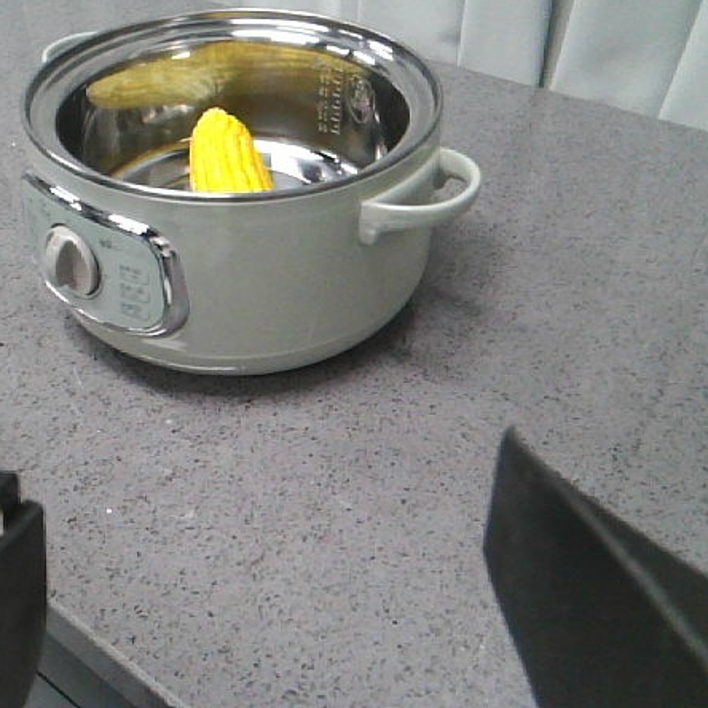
With an aperture of 100 millimetres, is the gripper too narrow for the pot seen at (270,281)? Reply YES or NO. YES
Down or up in the picture: which way must the corn seen at (227,165) go to end up at the pot seen at (270,281)? down
In this wrist photo, which way must the corn seen at (227,165) be shifted sideways to sit at the horizontal centre? right
